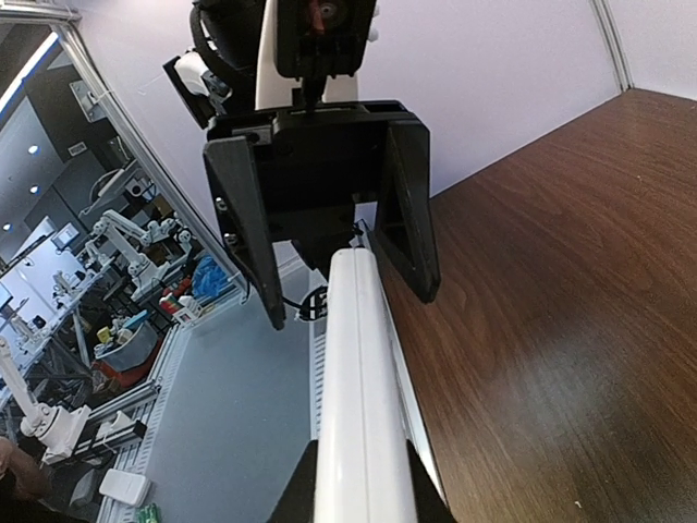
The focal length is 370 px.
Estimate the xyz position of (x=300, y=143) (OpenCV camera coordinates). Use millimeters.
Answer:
(-24, -53, 161)

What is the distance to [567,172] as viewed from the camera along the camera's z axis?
1.692ft

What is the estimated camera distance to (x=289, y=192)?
0.18 meters

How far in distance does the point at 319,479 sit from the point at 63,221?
4.69 m

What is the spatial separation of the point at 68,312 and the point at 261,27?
372.0 centimetres

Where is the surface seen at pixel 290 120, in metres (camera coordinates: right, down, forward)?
(-0.029, -0.064, 0.160)

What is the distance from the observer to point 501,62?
2.054 feet

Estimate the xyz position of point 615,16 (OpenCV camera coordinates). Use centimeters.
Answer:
(58.0, -53.6, 55.0)

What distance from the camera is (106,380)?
7.924 feet

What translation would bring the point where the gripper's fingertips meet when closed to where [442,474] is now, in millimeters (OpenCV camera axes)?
(75, 131, 184)

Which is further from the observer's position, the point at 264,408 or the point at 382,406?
the point at 264,408

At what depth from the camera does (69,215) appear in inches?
131.25

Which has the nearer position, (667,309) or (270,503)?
(667,309)

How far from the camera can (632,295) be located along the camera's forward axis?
0.30 metres

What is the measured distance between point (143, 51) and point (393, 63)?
48.2 cm

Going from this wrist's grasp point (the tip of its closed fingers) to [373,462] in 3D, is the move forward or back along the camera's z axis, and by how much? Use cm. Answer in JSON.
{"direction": "back", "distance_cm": 3.6}

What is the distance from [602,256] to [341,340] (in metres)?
0.40

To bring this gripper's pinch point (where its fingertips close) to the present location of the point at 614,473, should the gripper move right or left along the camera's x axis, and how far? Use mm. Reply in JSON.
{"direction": "right", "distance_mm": 192}

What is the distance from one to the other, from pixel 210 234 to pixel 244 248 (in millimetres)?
634

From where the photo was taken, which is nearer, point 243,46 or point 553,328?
point 243,46

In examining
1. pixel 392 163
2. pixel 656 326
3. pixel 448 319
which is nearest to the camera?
pixel 392 163

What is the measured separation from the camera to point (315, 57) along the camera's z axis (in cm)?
13.2

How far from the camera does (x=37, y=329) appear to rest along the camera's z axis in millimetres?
2533

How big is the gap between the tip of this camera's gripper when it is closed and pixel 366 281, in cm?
5.1

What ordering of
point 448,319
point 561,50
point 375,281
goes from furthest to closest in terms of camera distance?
point 561,50 → point 448,319 → point 375,281

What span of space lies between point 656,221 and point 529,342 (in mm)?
228

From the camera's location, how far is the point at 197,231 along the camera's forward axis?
0.73 m
